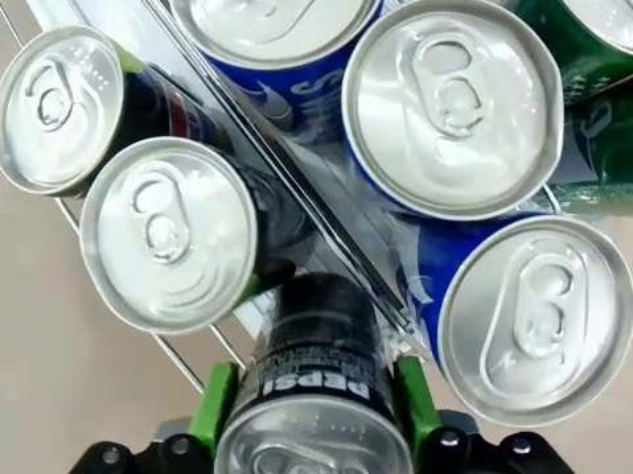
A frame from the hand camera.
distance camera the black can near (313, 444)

~10.2 cm.

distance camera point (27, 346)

~26.3 cm.

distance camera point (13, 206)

~25.6 cm.

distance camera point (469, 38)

~9.8 cm.

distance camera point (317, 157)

~23.4 cm.

